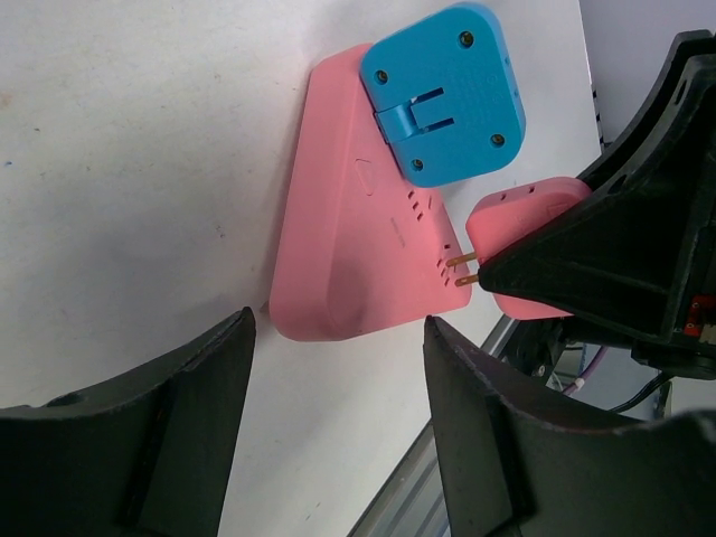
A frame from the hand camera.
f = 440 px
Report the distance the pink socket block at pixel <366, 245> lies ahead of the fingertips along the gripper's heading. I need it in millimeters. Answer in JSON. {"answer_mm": 42}
